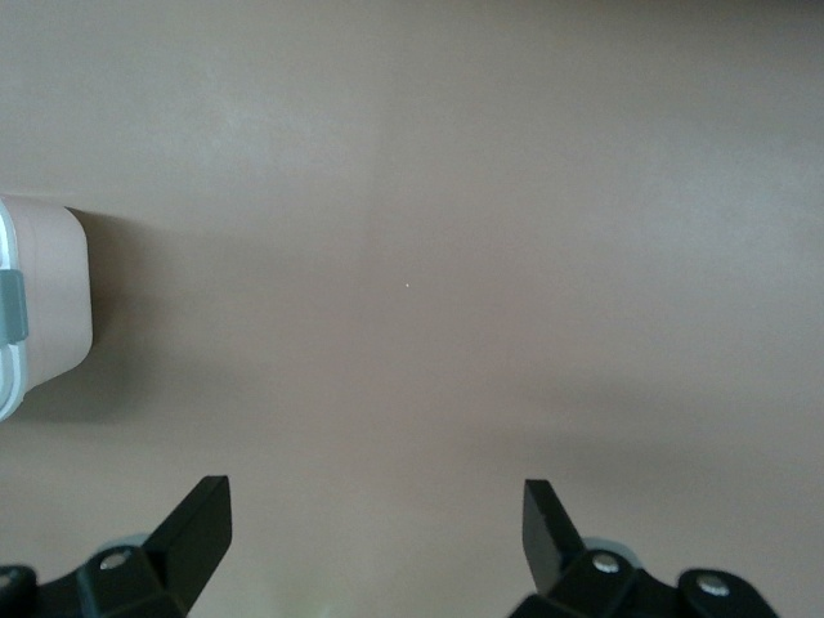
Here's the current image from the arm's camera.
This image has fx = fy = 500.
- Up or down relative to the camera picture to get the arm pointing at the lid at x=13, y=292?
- That's a move up.
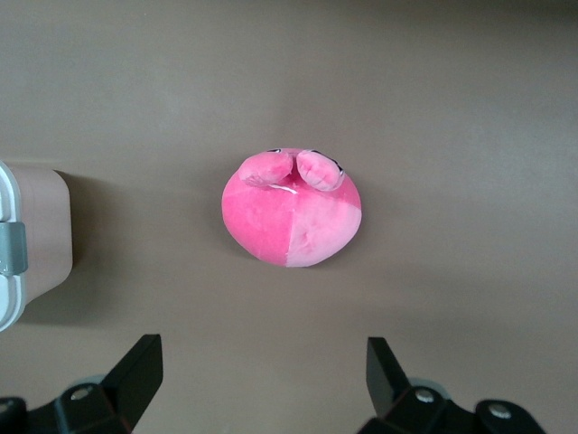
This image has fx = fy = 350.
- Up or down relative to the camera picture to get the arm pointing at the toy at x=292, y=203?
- That's a move up.
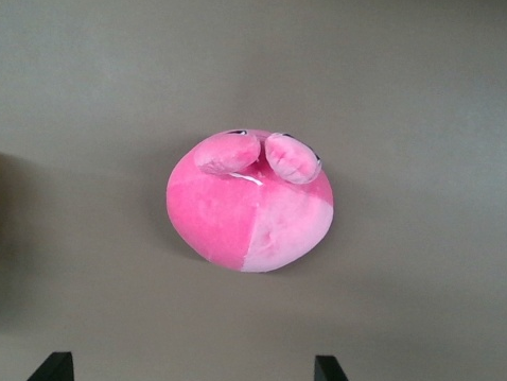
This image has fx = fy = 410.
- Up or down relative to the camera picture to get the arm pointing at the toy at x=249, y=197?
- That's a move up.
